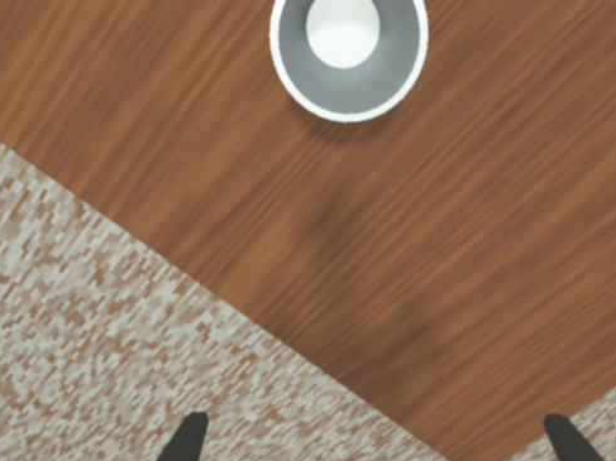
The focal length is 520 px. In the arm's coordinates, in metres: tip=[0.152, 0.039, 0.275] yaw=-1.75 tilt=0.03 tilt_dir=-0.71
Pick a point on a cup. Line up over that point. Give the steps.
Cup: at (348, 53)
Spot straight below the gripper: (341, 135)
Gap right in the image ≈ 0.003 m
Gap up in the image ≈ 0.046 m
Image right, in the arm's axes = (cos(yaw), sin(yaw)) = (cos(-1.75), sin(-1.75)) = (-0.178, -0.984)
Image up, in the arm's axes = (-sin(yaw), cos(yaw)) = (0.984, -0.178)
Move = gap right × image right + gap up × image up = 0.003 × (-0.178, -0.984) + 0.046 × (0.984, -0.178) = (0.045, -0.011) m
Goal = tip + move = (0.152, 0.039) + (0.045, -0.011) = (0.197, 0.028) m
Distance to move = √(0.045² + (-0.011)²) = 0.046 m
Lined up to begin with (within 0.02 m)? 0.046 ≥ 0.02, so no
